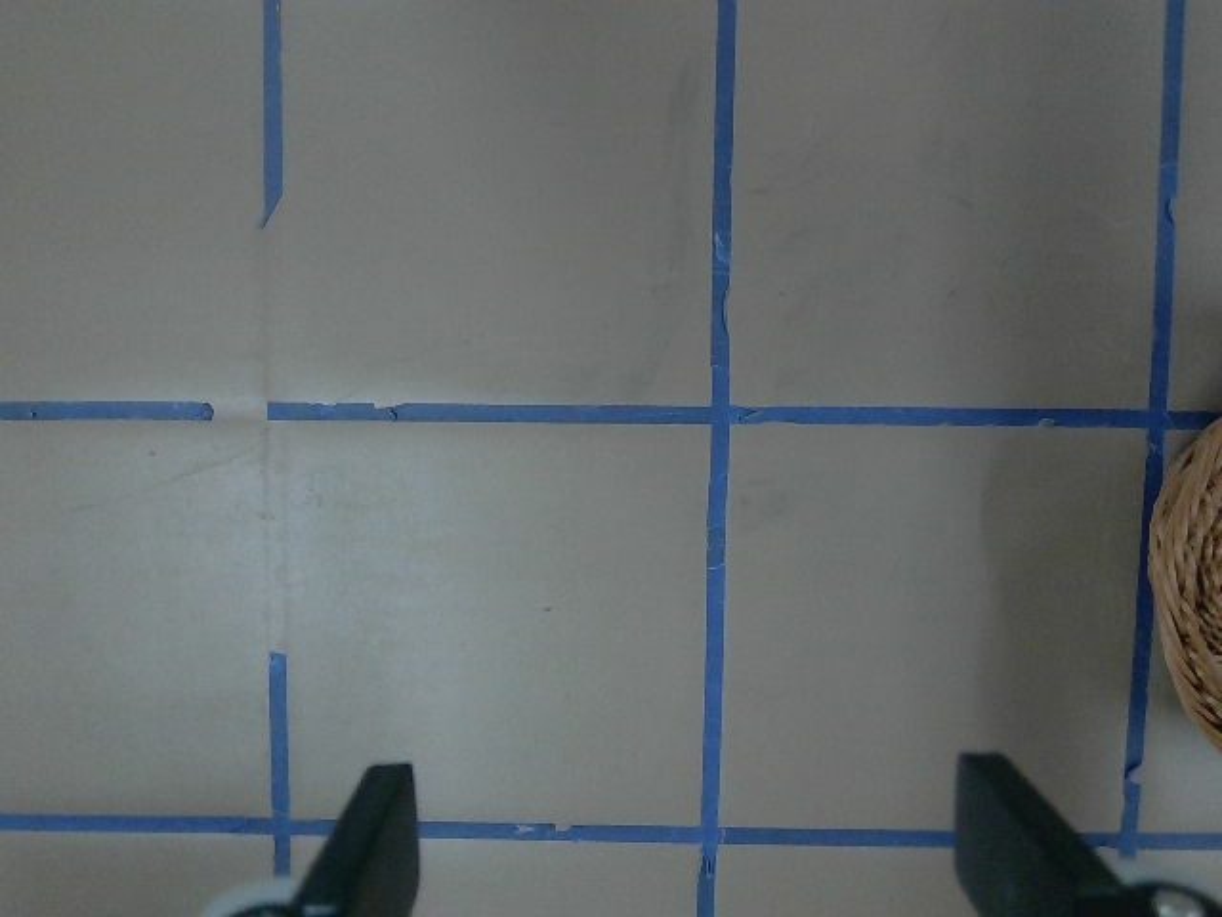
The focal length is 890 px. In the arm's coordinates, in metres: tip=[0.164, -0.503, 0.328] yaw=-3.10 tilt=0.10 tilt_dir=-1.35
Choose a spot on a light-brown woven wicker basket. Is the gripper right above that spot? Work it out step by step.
Light-brown woven wicker basket: at (1186, 526)
Spot straight below the gripper: (650, 554)
Gap right in the picture ≈ 0.248 m
Gap up in the picture ≈ 0.016 m
Picture right, in the arm's axes = (cos(yaw), sin(yaw)) = (cos(-3.10), sin(-3.10)) = (-0.999, -0.042)
Picture up, in the arm's axes = (-sin(yaw), cos(yaw)) = (0.042, -0.999)
Move = gap right * picture right + gap up * picture up = 0.248 * (-0.999, -0.042) + 0.016 * (0.042, -0.999) = (-0.247, -0.026) m
Target = tip + move = (0.164, -0.503) + (-0.247, -0.026) = (-0.083, -0.529) m
Distance to move = sqrt((-0.247)^2 + (-0.026)^2) = 0.248 m
Lined up (within 0.02 m)? 0.248 >= 0.02, so no
